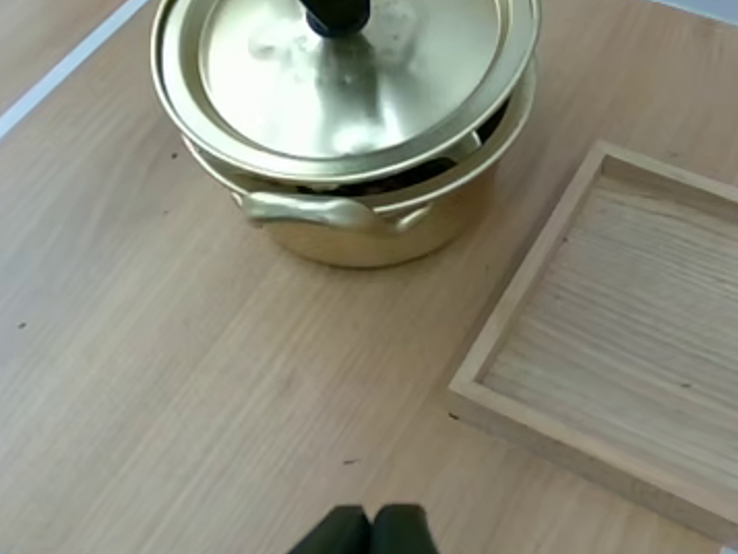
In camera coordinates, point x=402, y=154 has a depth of 32.5cm.
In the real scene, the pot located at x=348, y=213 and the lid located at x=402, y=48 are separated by 7.6cm, point to point.
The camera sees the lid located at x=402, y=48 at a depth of 34.7cm.
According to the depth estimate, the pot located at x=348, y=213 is 33.2cm from the camera.
